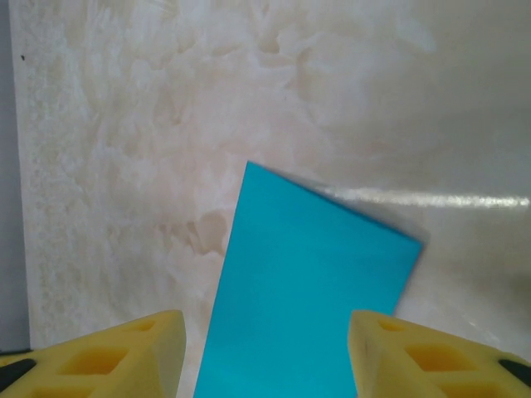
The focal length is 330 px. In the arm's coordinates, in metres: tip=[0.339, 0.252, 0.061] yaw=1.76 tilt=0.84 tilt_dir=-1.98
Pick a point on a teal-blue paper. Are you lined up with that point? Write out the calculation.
Teal-blue paper: at (309, 260)
Going straight down, the gripper lands at: (357, 287)
Gap right in the image: about -0.024 m
Gap up in the image: about 0.008 m
Image right, in the arm's axes = (cos(yaw), sin(yaw)) = (cos(1.76), sin(1.76)) = (-0.188, 0.982)
Image up, in the arm's axes = (-sin(yaw), cos(yaw)) = (-0.982, -0.188)
Move = gap right * image right + gap up * image up = -0.024 * (-0.188, 0.982) + 0.008 * (-0.982, -0.188) = (-0.003, -0.025) m
Goal = tip + move = (0.339, 0.252) + (-0.003, -0.025) = (0.336, 0.227) m
Length of the move = sqrt((-0.003)^2 + (-0.025)^2) = 0.025 m
Lined up (within 0.02 m)? 0.025 >= 0.02, so no
